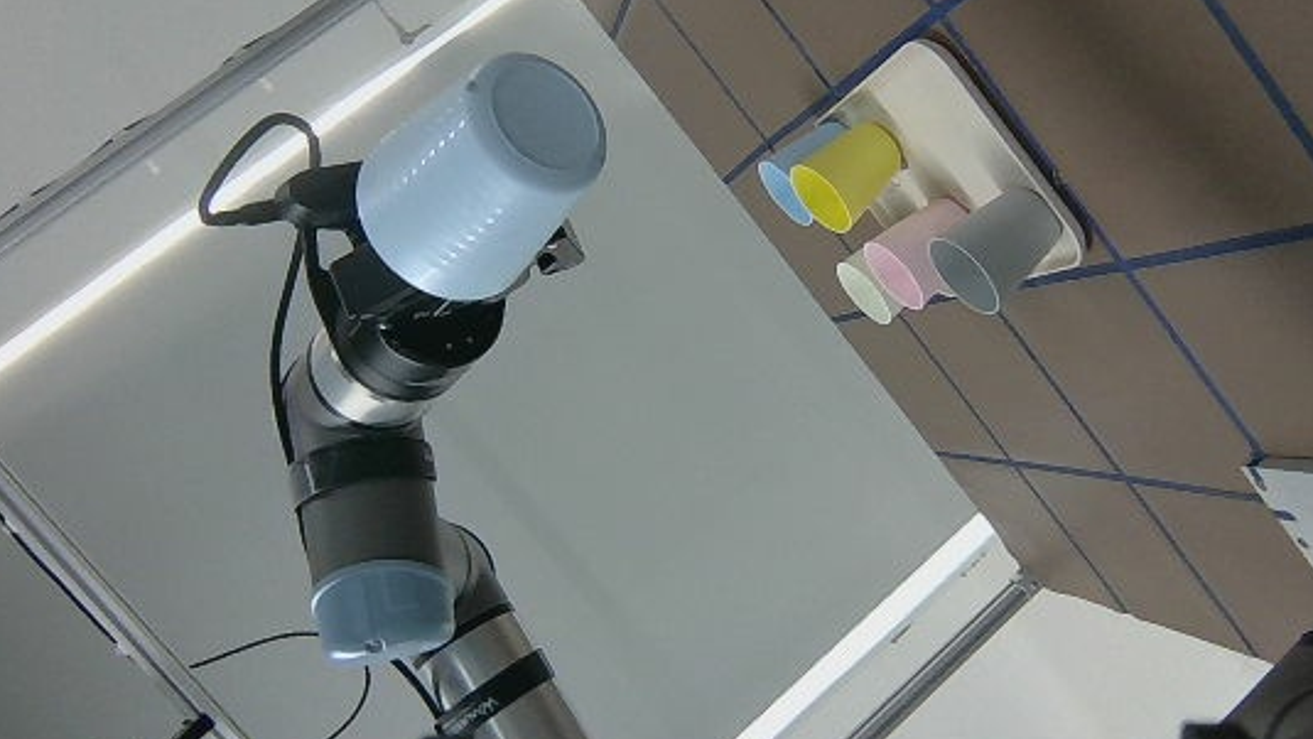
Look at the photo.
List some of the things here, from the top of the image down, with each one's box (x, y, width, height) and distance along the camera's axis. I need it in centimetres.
1. white plastic tray: [822, 39, 263, 236], 95.3 cm
2. blue plastic cup: [758, 120, 89, 106], 109.5 cm
3. yellow plastic cup: [790, 123, 113, 110], 102.6 cm
4. gray plastic cup: [930, 189, 133, 125], 87.6 cm
5. pink plastic cup: [861, 199, 106, 110], 99.4 cm

